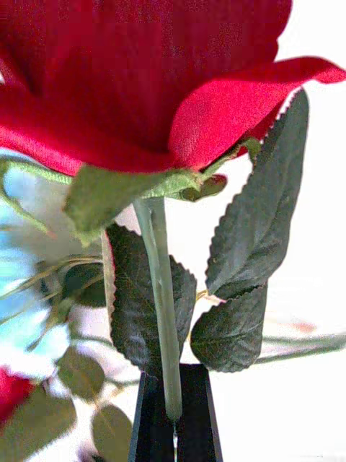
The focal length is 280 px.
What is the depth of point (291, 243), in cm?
20.0
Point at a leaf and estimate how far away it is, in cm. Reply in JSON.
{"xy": [39, 421], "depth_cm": 23.2}
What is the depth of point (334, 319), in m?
0.223
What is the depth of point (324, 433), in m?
0.278
